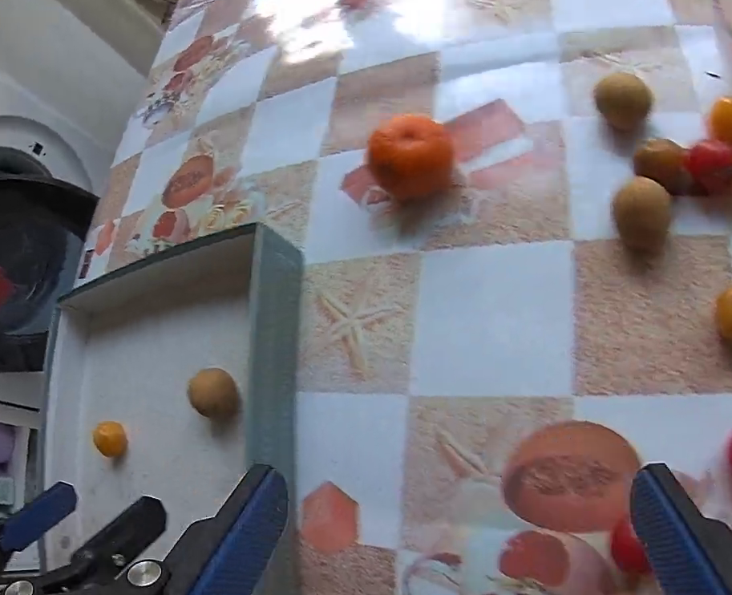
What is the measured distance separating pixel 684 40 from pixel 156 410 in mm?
350

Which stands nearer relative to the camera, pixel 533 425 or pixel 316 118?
pixel 533 425

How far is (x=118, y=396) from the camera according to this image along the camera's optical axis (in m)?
0.29

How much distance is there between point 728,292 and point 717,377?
0.03 metres

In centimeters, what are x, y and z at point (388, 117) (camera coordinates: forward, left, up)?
(25.5, -0.9, 9.7)

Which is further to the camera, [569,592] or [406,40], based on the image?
[406,40]

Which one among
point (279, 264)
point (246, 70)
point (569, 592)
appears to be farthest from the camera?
point (246, 70)

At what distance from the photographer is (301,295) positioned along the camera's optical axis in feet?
0.79

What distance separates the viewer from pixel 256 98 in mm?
322

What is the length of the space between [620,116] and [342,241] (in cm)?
14.1

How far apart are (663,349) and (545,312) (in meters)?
0.05

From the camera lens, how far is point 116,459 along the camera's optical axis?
27.3cm

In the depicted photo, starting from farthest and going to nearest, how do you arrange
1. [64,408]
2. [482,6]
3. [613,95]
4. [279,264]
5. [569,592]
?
[64,408]
[482,6]
[279,264]
[613,95]
[569,592]

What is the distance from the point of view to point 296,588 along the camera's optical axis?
0.19 meters

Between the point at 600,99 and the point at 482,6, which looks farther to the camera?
the point at 482,6

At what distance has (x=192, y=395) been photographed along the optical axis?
8.84 inches

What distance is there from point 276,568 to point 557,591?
11.3 centimetres

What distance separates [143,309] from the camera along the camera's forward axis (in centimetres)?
30.1

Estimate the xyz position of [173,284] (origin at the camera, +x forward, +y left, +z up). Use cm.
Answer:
(28.3, 11.7, 1.0)

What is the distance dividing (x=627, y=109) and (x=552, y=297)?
0.288 ft

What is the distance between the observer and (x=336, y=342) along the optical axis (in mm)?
223

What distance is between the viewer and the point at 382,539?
18.4 cm

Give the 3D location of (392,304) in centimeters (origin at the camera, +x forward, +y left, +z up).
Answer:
(21.6, -1.2, -0.3)
